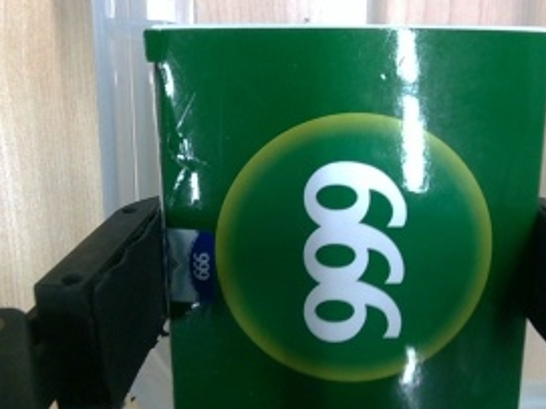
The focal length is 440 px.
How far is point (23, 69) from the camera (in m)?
0.177
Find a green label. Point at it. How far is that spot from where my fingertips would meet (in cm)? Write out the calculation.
Where the fingertips would meet: pixel (340, 216), depth ≈ 11.2 cm
Green label: pixel (355, 246), depth ≈ 8.1 cm
Ahead = object depth - fingertip depth = 8.1 - 11.2 = -3.1 cm
Right of the fingertips ≈ 0.0 cm
Down from the fingertips ≈ 0.4 cm
Straight-line distance = √(ahead² + right² + down²) = √((-3.1)² + 0.0² + 0.4²) = 3.1 cm
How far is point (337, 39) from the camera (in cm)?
7.6
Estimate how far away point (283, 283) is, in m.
0.083
